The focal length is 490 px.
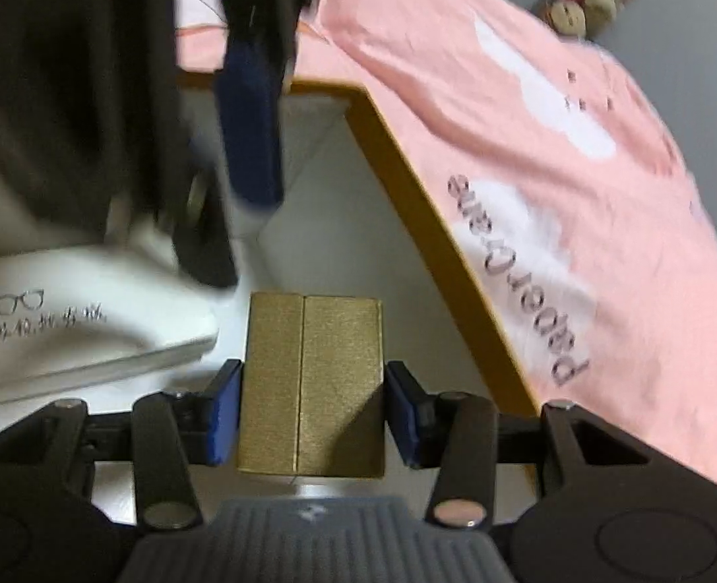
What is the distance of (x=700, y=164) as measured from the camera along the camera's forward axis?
1409 mm

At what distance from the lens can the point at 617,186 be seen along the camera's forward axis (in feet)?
1.242

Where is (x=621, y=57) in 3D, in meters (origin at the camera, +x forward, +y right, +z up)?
(1.586, 1.057, 0.890)

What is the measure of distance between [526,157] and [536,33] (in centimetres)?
28.3

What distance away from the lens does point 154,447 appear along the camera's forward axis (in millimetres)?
73

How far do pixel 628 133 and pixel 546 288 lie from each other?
1.324 feet

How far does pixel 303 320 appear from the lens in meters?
0.135

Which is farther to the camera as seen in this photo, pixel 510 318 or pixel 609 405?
pixel 510 318

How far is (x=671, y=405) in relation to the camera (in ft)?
0.882

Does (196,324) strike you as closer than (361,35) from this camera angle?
Yes

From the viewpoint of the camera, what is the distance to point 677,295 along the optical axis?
315 mm

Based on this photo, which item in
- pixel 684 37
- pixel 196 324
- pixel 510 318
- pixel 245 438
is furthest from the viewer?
pixel 684 37

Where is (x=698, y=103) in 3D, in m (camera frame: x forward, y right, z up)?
(1.367, 1.241, 0.634)

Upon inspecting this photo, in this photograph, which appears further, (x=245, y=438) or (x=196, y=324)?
(x=196, y=324)

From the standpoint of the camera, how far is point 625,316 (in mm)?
297

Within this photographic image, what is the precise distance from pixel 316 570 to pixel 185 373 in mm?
179

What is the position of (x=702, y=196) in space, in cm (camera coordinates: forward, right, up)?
(142.2, 123.2, 30.5)

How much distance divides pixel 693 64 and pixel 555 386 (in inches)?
68.90

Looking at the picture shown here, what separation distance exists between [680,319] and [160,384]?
0.337 meters

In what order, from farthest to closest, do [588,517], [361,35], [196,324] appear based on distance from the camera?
[361,35]
[196,324]
[588,517]

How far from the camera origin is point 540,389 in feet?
0.952

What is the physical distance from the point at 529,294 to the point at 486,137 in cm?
13.3

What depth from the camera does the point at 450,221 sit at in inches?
13.55
